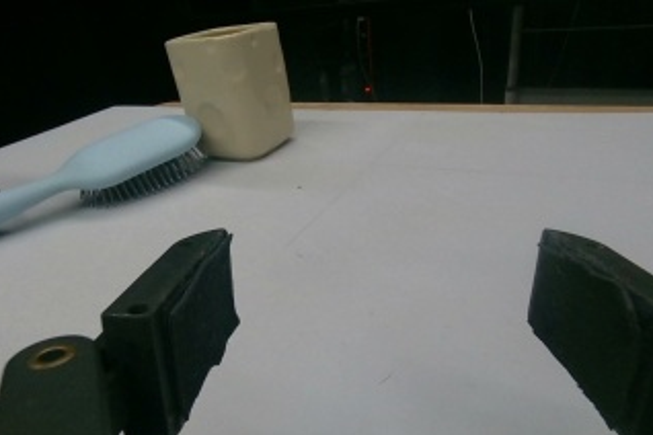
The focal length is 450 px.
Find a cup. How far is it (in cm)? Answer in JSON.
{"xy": [224, 58], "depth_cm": 36.3}
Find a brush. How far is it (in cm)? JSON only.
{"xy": [148, 156], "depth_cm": 36.1}
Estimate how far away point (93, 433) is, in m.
0.05
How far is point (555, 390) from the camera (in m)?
0.17
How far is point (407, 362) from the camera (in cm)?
18.8
